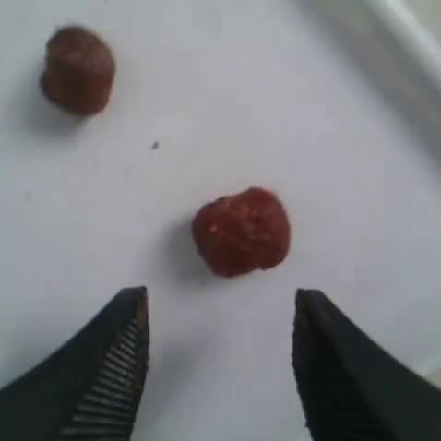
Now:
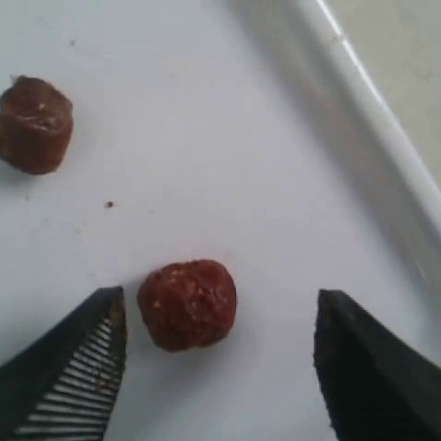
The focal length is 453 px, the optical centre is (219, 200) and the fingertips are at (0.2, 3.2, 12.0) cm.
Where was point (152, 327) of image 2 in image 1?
[208, 256]
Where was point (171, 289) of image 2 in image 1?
[226, 214]
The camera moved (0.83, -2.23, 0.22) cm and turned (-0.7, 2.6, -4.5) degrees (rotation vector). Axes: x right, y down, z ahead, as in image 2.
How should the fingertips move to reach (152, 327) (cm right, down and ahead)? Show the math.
Match in image 1: (208, 256)
Lens distortion: small
With the camera's turn undone = (208, 256) rotated by (0.7, -2.6, 4.5) degrees = (183, 249)
Shift in y = 249 - 327 = -78 px
Pixels from centre = 249 - 200 = 49 px
Depth = (focal length × move down - pixels from centre × move ahead) / shift = (453 × (-2.23) - 49 × 0.22) / (-78) = (-1010.19 - 10.78) / (-78) = -1020.97 / (-78) = 13.1 cm
Right of the camera = (x - centre x) × depth / focal length = (152 - 219) × 13.1 / 453 = -1.9 cm
Down from the camera = (y - centre y) × depth / focal length = (327 - 200) × 13.1 / 453 = 3.7 cm
Offset = (right, down, depth) - fingertips = (-1.9, 3.7, 13.1) - (0.2, 3.2, 12.0) = (-2.1, 0.5, 1.1) cm
Between the fingers? maybe
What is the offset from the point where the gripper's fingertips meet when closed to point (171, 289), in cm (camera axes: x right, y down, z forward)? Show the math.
Match in image 1: (226, 214)
Lens distortion: small
With the camera's turn undone = (226, 214) rotated by (0.7, -2.6, 4.5) degrees = (205, 208)
Shift in y = 208 - 289 = -81 px
Pixels from centre = 208 - 200 = 8 px
Depth = (focal length × move down - pixels from centre × move ahead) / shift = (453 × (-2.23) - 8 × 0.22) / (-81) = (-1010.19 - 1.76) / (-81) = -1011.95 / (-81) = 12.5 cm
Right of the camera = (x - centre x) × depth / focal length = (171 - 219) × 12.5 / 453 = -1.3 cm
Down from the camera = (y - centre y) × depth / focal length = (289 - 200) × 12.5 / 453 = 2.5 cm
Offset = (right, down, depth) - fingertips = (-1.3, 2.5, 12.5) - (0.2, 3.2, 12.0) = (-1.5, -0.7, 0.5) cm
Between the fingers? maybe
